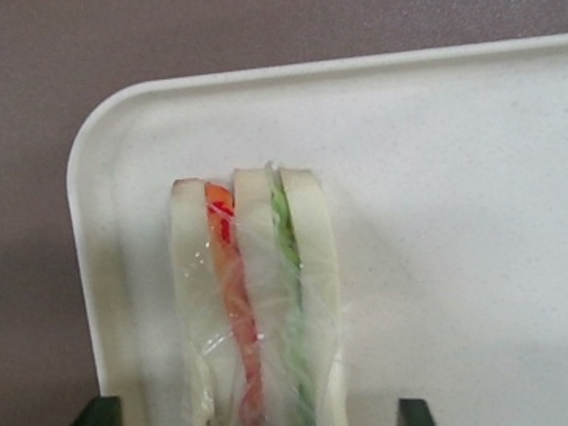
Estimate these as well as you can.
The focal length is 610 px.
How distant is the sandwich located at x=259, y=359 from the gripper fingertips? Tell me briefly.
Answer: Distance from the claw tips to the sandwich located at x=259, y=359 is estimated at 0.7 in.
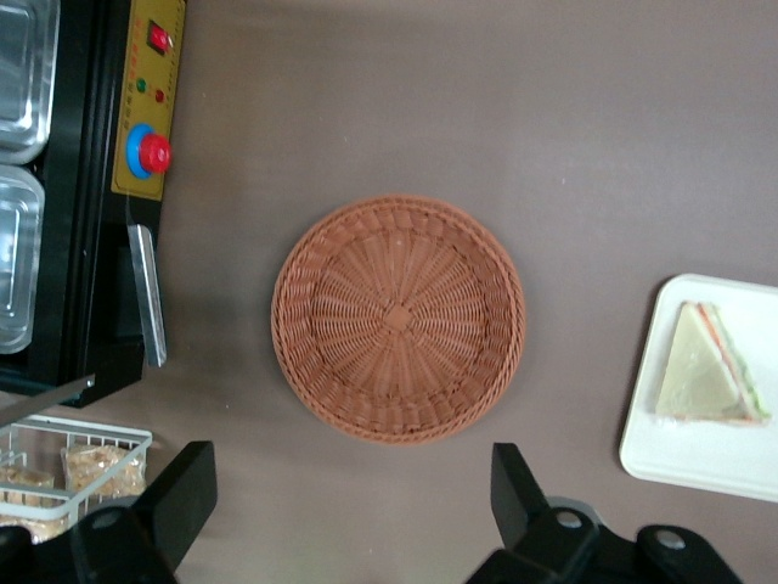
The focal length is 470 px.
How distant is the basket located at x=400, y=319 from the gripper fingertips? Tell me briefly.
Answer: Distance from the claw tips to the basket located at x=400, y=319 is estimated at 16.7 in.
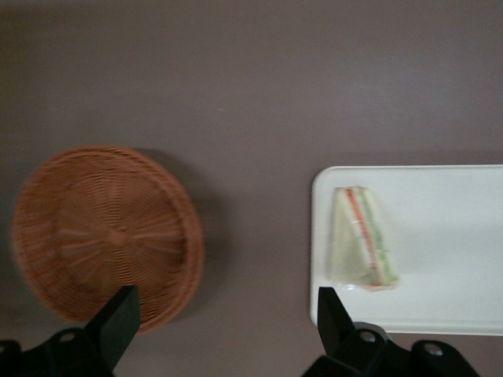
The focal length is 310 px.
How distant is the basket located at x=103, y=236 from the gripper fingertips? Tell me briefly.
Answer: Distance from the claw tips to the basket located at x=103, y=236 is estimated at 15.6 in.
